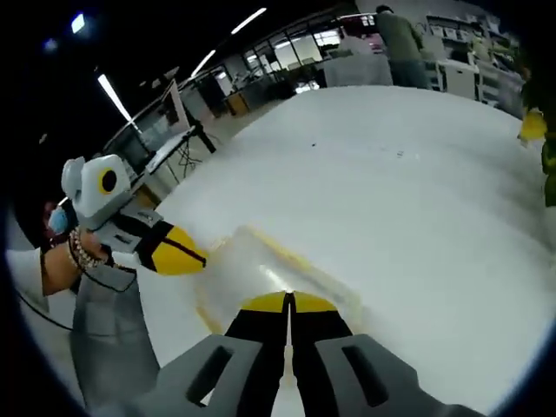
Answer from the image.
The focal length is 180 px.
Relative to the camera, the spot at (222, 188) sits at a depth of 46.9 cm.
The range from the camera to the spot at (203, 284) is 27.8 cm.
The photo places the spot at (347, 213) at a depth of 26.6 cm.
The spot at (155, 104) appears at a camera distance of 404.2 cm.
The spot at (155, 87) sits 370.9 cm from the camera.
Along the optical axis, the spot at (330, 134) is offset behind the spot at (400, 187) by 19.3 cm.
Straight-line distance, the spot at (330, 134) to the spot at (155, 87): 651.7 cm.
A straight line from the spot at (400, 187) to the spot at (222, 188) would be 41.3 cm long.
